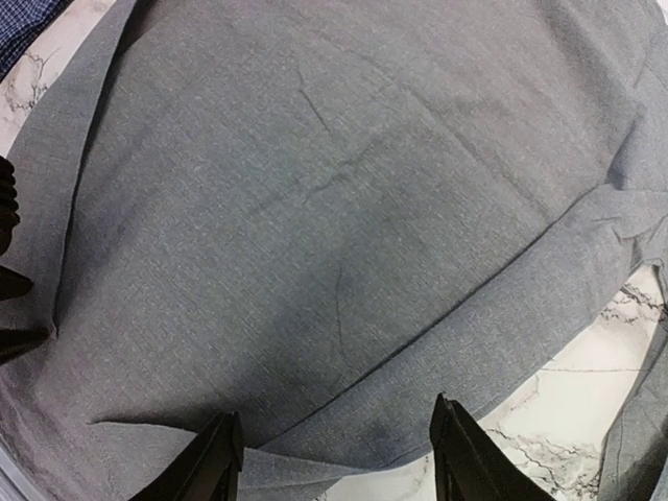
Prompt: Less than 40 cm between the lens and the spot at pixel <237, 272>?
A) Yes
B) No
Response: A

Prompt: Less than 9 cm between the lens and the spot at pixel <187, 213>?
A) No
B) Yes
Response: A

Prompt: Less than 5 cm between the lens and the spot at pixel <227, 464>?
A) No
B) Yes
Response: A

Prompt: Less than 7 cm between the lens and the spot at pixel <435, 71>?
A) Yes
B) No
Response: B

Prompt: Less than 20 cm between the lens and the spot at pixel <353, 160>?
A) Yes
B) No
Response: A

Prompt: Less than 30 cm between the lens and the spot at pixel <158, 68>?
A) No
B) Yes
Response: B

